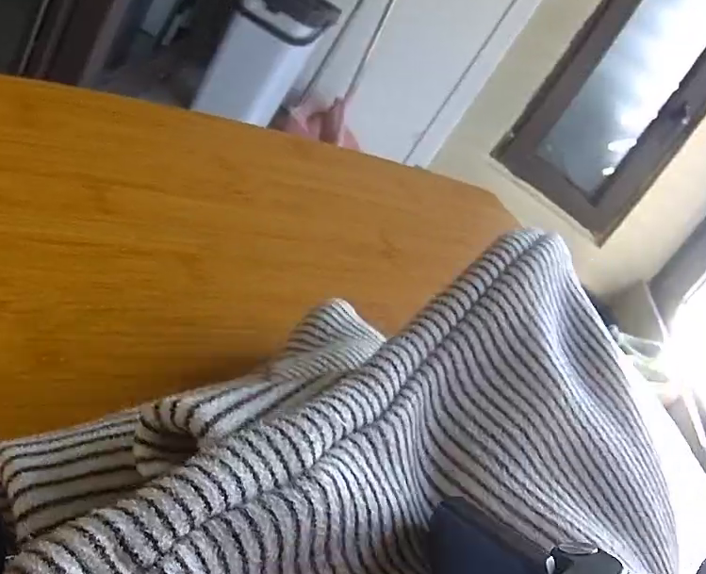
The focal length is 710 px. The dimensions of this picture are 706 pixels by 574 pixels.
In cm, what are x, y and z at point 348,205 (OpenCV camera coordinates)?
(-0.2, -4.4, 37.8)

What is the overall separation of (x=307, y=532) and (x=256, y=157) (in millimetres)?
264

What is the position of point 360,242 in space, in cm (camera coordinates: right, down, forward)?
(0.4, -2.2, 35.2)

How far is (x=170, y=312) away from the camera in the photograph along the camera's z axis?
231 mm

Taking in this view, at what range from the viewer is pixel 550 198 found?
1.991 metres

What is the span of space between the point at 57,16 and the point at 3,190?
0.919 m

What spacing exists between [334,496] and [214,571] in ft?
0.090

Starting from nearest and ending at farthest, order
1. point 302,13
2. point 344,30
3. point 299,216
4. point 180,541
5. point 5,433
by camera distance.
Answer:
point 180,541 < point 5,433 < point 299,216 < point 302,13 < point 344,30

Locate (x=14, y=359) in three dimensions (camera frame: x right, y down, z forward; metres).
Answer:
(-0.093, 0.020, 0.177)

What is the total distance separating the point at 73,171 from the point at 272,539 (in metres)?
0.194

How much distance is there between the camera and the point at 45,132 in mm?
272

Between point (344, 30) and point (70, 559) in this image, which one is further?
point (344, 30)

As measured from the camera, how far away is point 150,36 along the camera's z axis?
1696 millimetres

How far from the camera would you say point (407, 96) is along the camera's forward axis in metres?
1.845

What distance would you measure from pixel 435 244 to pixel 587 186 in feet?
5.605

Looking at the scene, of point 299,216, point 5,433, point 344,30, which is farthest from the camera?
point 344,30

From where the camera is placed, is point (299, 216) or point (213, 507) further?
point (299, 216)

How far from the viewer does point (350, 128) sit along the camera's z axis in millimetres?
1892

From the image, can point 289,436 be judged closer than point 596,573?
No

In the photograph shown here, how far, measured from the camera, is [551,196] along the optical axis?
6.520 feet

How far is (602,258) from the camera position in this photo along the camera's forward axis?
6.668 ft

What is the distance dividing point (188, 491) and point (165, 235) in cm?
16.2

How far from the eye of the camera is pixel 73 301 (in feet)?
0.683
